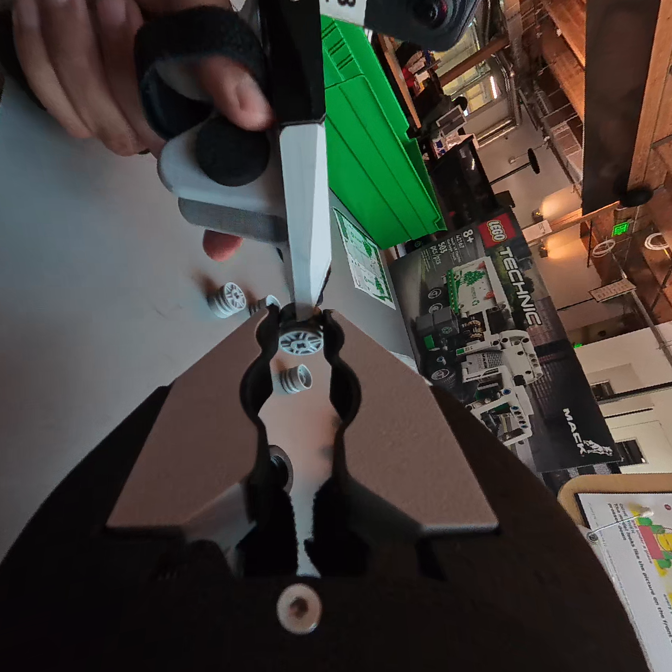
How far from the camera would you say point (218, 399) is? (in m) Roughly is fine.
Roughly 0.09 m.
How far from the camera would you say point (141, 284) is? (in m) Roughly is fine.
Roughly 0.18 m.
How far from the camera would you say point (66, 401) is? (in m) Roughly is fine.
Roughly 0.13 m.
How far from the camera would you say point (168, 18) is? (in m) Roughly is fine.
Roughly 0.11 m.
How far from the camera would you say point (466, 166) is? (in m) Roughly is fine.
Roughly 1.72 m.
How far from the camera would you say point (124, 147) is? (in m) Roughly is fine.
Roughly 0.16 m.
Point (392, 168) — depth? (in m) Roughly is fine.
Roughly 0.48 m.
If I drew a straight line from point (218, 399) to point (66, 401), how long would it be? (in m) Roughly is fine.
Roughly 0.08 m.
